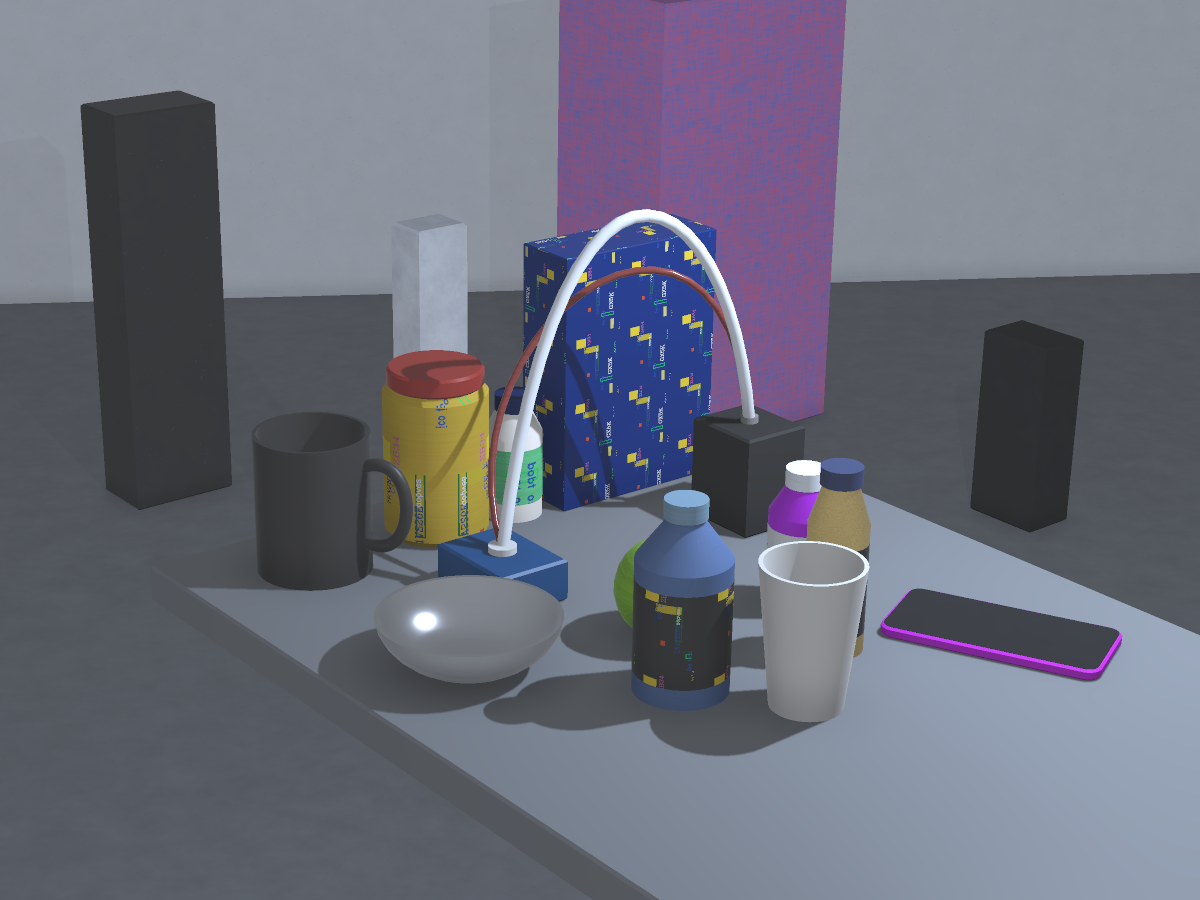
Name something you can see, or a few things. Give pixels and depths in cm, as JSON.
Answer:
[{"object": "phone", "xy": [1003, 633], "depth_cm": 160.1}, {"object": "bottle", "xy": [682, 609], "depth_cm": 147.5}]

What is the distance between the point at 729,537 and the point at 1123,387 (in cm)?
308.9

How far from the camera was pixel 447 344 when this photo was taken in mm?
3272

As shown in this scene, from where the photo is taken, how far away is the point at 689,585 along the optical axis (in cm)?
146.9

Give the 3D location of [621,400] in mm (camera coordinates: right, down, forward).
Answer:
(17, -40, 1818)

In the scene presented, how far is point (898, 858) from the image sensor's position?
4.376ft

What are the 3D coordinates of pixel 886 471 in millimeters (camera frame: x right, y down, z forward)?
(536, 40, 4233)

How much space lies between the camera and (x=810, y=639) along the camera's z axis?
1461 millimetres

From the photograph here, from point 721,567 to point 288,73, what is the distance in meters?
3.713

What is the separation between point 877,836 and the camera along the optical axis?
1.357 m

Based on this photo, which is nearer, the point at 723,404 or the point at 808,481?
the point at 808,481

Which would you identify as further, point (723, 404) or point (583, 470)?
point (723, 404)

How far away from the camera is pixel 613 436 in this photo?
182.4cm

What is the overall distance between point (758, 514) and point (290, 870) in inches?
52.83

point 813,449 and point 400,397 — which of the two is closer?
point 400,397

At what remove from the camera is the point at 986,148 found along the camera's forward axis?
208.15 inches

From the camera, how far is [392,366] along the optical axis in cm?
172.2

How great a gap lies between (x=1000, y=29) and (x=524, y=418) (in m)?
3.791
